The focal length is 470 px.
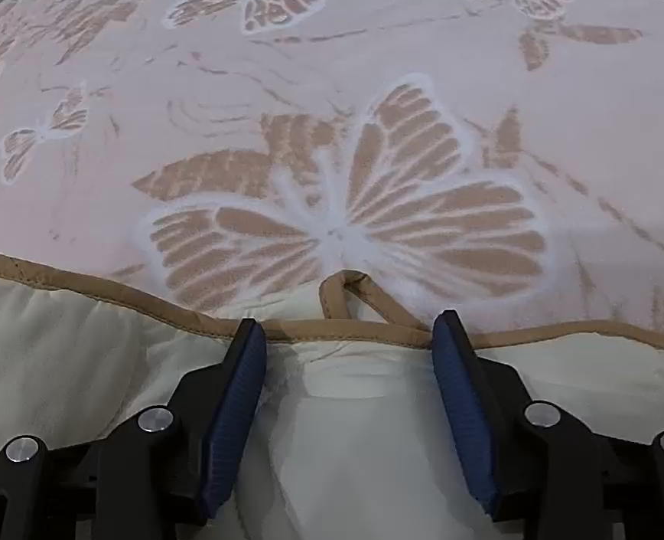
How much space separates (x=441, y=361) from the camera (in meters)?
0.105

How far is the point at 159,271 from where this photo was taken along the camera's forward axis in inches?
5.87

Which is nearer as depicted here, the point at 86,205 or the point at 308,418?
the point at 308,418

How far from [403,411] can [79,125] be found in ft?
0.664

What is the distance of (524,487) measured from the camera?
66 millimetres

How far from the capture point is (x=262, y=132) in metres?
0.173

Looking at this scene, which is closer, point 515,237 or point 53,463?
point 53,463

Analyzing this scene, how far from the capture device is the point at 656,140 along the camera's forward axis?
0.436ft

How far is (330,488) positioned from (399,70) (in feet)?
0.507

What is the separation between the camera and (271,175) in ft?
0.528

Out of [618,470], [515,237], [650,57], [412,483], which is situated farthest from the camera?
[650,57]

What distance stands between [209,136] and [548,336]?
14.3 cm

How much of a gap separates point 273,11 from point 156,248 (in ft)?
0.496

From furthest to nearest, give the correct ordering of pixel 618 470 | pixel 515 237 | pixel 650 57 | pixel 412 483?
1. pixel 650 57
2. pixel 515 237
3. pixel 412 483
4. pixel 618 470

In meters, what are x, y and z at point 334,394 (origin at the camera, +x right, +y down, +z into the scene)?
(0.001, 0.031, 0.115)

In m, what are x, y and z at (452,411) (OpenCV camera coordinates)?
(0.025, 0.031, 0.096)

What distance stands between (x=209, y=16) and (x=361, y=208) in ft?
0.573

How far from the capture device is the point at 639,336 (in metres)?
0.104

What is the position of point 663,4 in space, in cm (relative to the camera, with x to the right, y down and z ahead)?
(17.4, -13.1, 17.1)

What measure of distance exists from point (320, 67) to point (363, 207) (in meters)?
0.081

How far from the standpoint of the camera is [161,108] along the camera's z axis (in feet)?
0.644

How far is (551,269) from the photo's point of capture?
0.121 metres

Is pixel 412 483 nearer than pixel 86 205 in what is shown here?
Yes
